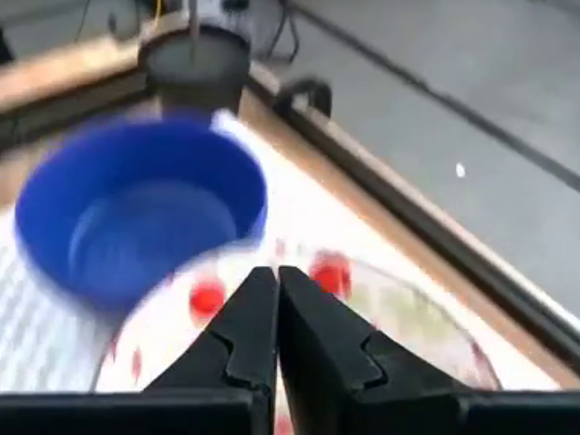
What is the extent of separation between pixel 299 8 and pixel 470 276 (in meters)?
2.621

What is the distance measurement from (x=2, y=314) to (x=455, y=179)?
175.8 centimetres

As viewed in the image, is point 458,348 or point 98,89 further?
point 98,89

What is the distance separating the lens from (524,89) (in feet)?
7.395

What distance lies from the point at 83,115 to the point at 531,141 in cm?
186.2

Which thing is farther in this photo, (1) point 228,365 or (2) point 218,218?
(2) point 218,218

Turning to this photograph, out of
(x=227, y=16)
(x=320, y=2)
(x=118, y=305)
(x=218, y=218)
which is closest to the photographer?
(x=118, y=305)

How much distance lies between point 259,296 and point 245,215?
0.577 ft

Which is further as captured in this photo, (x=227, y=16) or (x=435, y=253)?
(x=227, y=16)

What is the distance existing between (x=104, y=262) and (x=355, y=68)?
2.233 meters

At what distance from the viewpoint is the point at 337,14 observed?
2726 mm

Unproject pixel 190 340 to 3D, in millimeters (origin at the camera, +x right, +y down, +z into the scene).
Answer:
(-36, 44, 177)

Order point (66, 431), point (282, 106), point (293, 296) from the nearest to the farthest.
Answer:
point (66, 431)
point (293, 296)
point (282, 106)

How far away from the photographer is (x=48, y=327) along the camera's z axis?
0.798 ft

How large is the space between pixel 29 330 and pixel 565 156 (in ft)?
6.811

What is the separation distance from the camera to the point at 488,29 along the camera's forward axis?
2640 millimetres

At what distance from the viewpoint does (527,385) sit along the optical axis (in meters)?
0.381

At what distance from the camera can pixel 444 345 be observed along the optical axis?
0.167 meters

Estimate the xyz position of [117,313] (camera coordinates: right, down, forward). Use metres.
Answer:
(-0.074, 0.041, 0.206)

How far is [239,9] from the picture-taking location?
79.82 inches

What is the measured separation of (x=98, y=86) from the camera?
610 mm

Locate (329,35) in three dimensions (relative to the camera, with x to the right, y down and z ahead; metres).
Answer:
(0.197, -0.932, 2.556)

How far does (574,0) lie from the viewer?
2.890 meters
